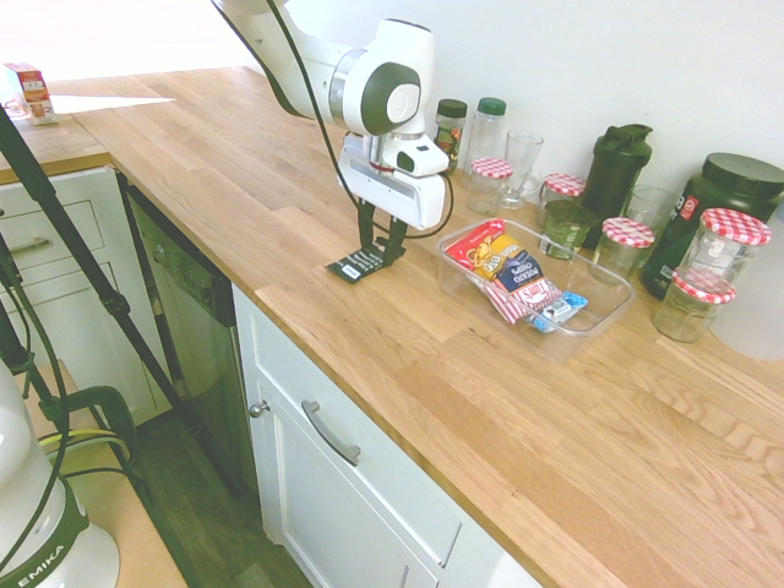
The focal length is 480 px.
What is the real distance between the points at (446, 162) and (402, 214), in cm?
9.8
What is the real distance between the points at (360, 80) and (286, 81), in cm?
10.3
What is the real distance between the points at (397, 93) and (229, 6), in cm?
20.1
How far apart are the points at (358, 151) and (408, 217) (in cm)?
13.4
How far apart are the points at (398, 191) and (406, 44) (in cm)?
19.3
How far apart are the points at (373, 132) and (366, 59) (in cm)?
8.0
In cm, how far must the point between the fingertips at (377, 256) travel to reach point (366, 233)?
4.3
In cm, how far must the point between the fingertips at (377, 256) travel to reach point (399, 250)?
5.1
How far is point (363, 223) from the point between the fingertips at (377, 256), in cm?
6.1
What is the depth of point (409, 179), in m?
0.659
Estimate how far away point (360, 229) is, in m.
0.796
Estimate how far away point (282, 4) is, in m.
0.391
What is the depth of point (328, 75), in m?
0.553
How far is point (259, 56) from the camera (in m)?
0.543
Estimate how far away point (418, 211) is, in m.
0.679
